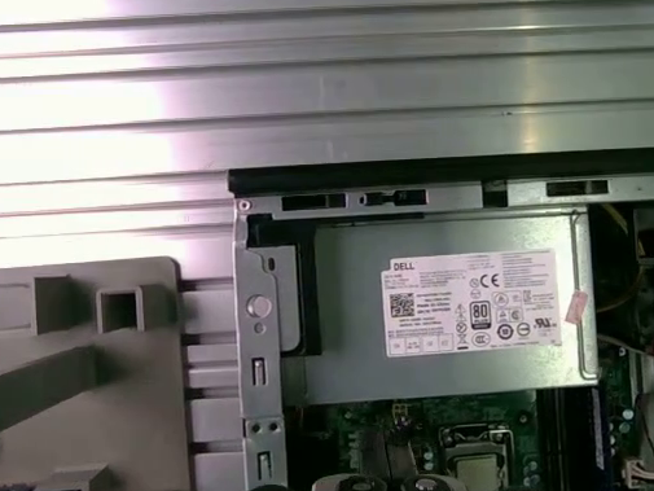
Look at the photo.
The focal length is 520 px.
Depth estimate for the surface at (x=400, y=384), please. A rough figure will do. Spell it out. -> twenty-two centimetres
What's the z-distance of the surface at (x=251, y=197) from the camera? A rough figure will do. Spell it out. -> twenty-two centimetres
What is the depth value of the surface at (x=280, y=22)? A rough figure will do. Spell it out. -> thirty-nine centimetres
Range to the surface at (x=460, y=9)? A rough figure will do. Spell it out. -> thirty-nine centimetres
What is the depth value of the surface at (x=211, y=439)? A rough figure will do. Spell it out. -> thirty-eight centimetres
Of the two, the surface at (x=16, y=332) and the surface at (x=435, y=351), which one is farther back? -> the surface at (x=16, y=332)
